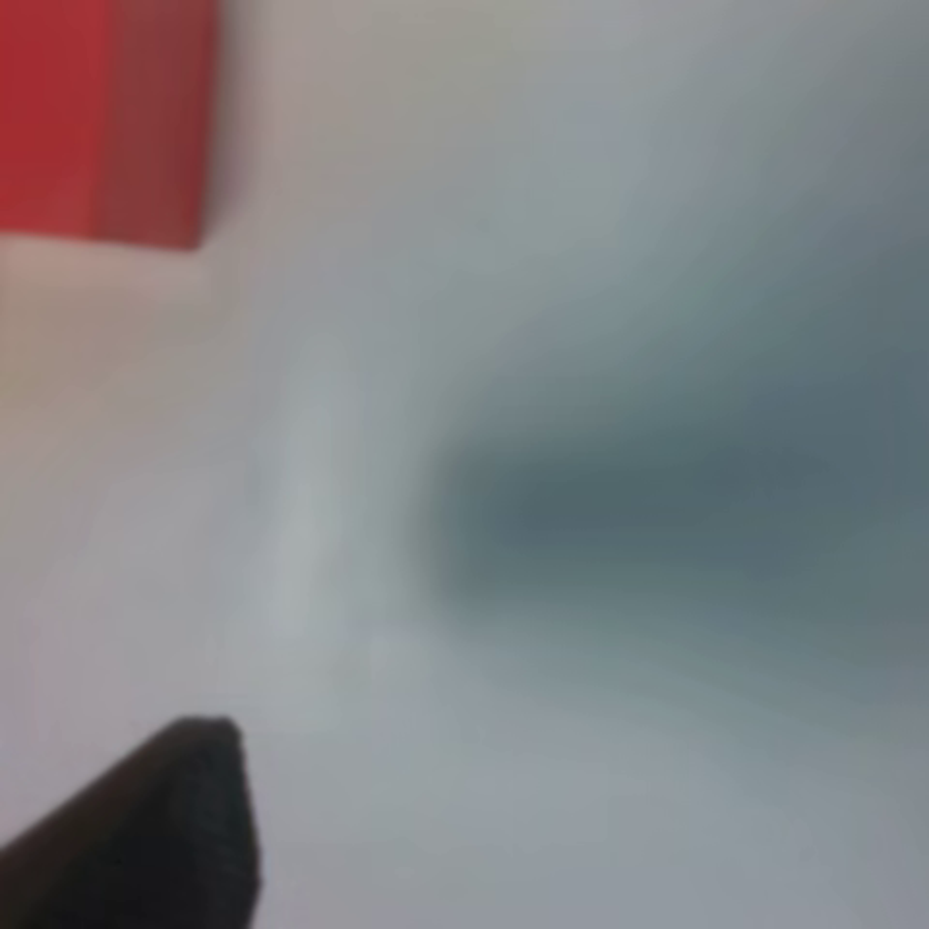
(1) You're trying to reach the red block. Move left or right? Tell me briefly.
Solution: Going by the photo, left.
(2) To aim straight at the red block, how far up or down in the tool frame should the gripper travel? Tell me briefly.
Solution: 0.057 m up relative to the gripper axis.
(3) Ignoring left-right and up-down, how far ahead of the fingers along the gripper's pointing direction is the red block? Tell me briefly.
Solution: 0.085 m in the pointing direction.
